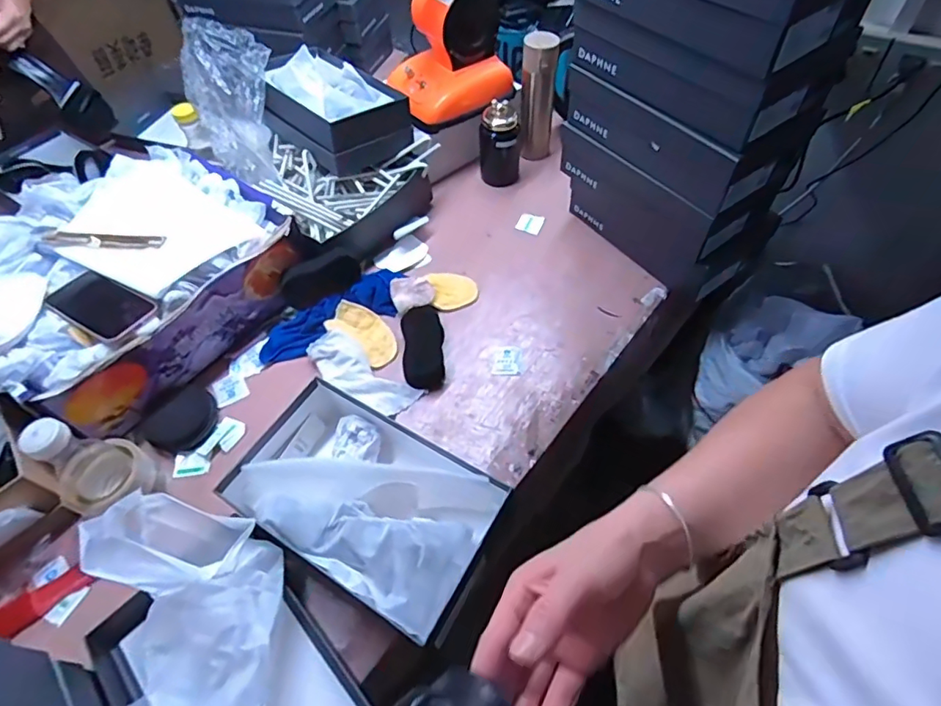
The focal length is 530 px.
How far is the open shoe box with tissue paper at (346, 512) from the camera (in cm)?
63.8
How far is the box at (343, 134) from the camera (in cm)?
94.4
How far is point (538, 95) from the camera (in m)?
1.014
